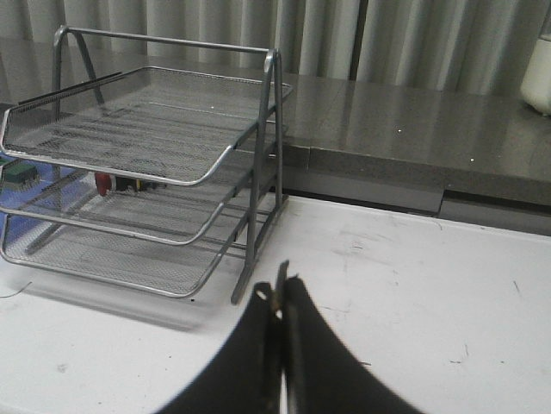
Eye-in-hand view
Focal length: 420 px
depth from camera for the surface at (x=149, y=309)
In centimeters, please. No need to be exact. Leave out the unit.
47

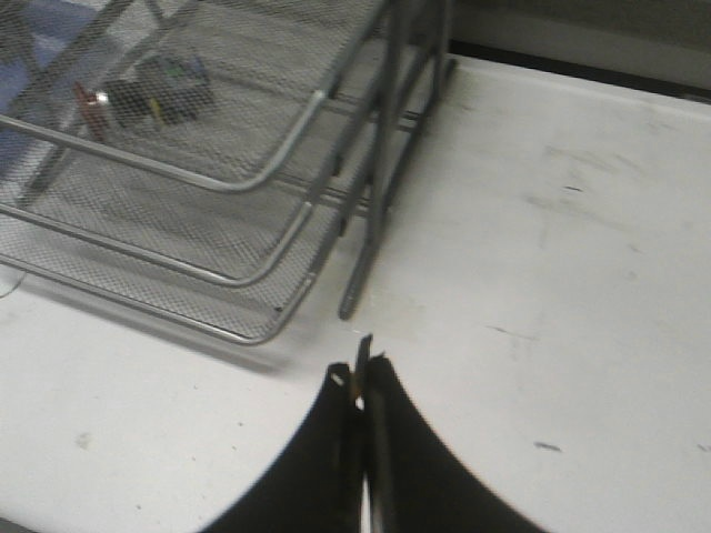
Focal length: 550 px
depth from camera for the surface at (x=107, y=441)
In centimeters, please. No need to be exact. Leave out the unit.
34

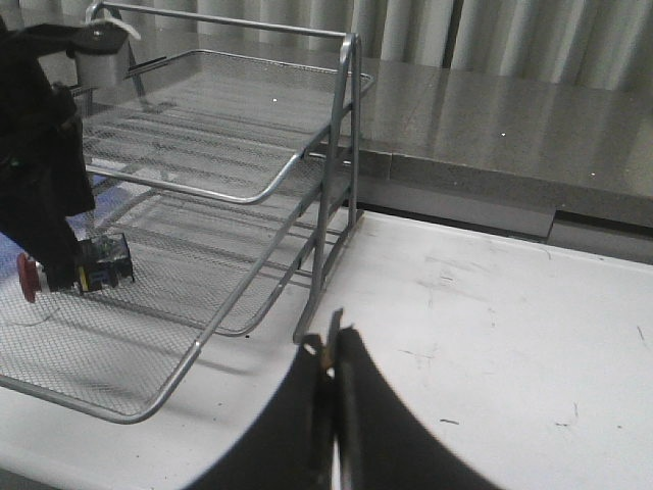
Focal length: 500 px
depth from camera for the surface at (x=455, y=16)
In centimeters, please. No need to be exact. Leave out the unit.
119

